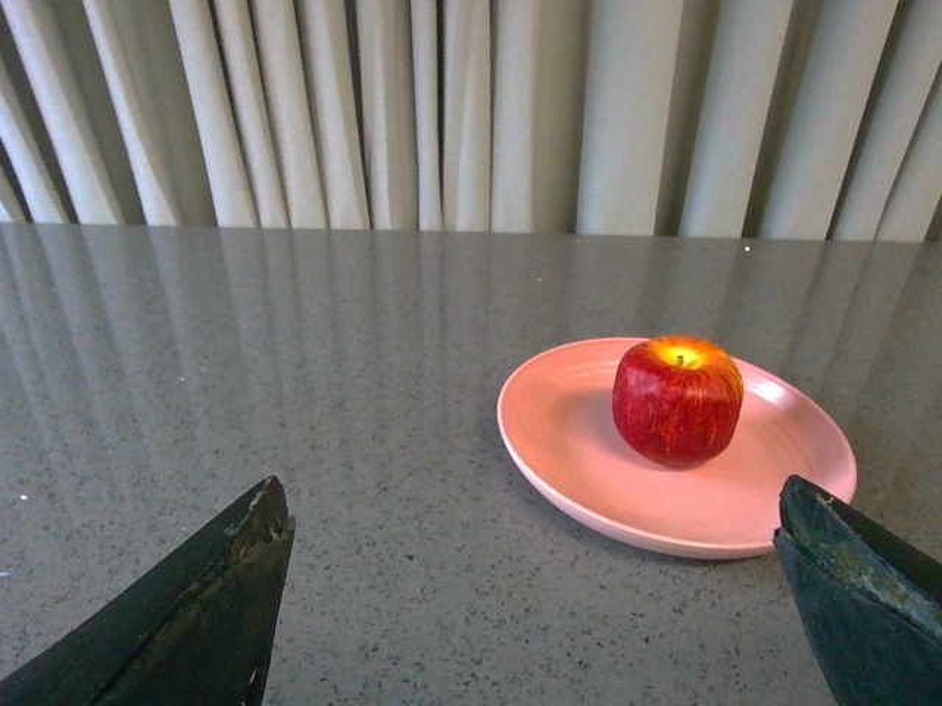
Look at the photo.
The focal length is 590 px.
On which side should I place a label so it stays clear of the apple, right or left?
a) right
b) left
b)
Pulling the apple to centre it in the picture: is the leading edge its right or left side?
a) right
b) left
b)
